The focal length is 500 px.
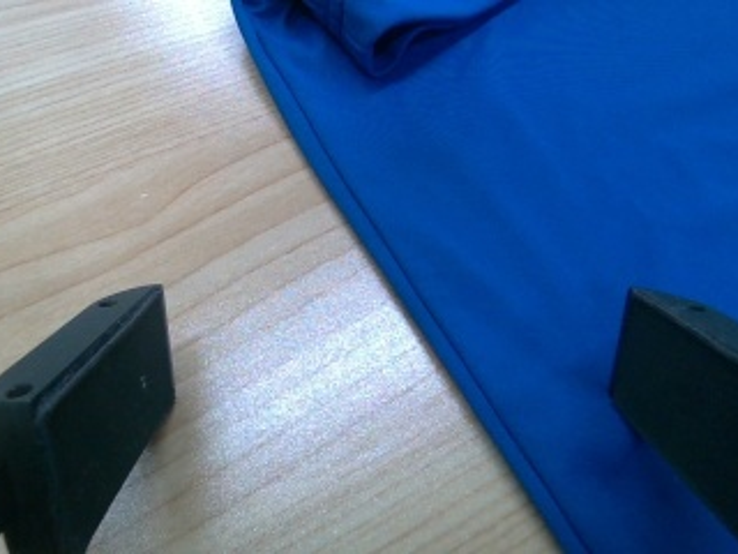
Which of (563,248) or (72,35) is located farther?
(72,35)

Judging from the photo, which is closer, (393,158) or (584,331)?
(584,331)

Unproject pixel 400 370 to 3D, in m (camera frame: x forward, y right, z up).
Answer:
(0.102, 0.006, -0.019)

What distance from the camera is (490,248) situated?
0.379 feet

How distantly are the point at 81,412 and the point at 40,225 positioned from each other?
0.241ft

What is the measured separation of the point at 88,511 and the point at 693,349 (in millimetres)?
85

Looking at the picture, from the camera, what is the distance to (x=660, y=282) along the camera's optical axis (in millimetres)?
105

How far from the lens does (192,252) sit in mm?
113

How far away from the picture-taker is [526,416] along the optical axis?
3.87 inches

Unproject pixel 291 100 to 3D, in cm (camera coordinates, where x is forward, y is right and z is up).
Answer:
(13.4, -2.1, 4.8)

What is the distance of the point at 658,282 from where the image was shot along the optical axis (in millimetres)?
105

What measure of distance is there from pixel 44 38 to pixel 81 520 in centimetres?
14.7

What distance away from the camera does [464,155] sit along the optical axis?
0.13 meters

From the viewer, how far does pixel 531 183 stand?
4.91 inches

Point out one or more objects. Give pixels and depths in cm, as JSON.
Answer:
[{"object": "blue cloth", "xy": [573, 139], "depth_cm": 13.2}]

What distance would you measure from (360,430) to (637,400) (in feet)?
0.16

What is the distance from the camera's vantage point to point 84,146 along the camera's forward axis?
4.99 inches

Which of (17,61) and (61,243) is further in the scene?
(17,61)
